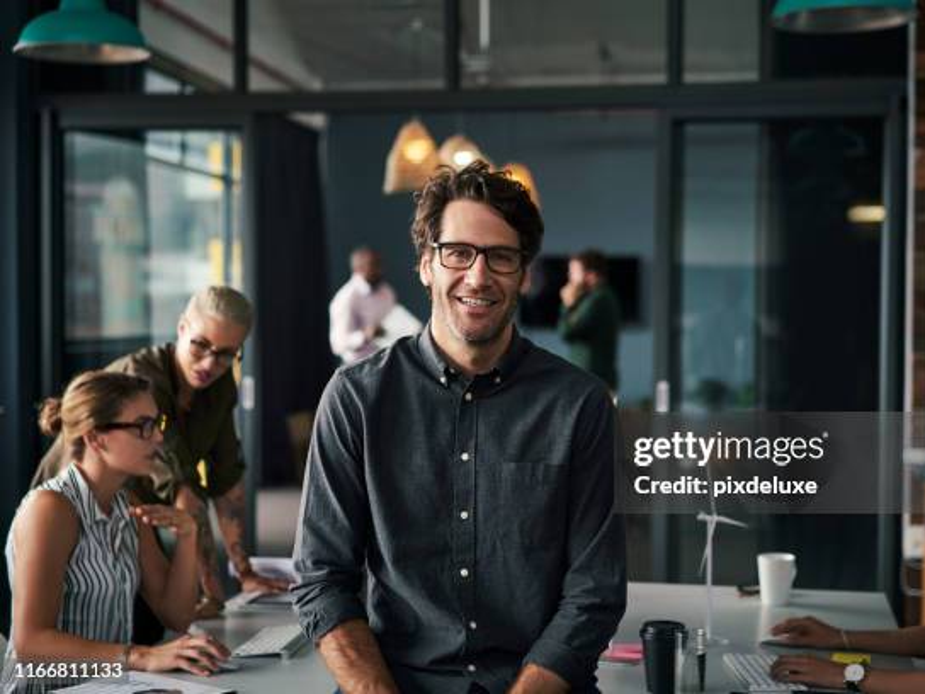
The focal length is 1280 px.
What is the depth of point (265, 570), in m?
3.137
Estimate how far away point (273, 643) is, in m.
2.588
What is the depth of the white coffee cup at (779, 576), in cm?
309.0
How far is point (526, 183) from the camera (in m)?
8.078
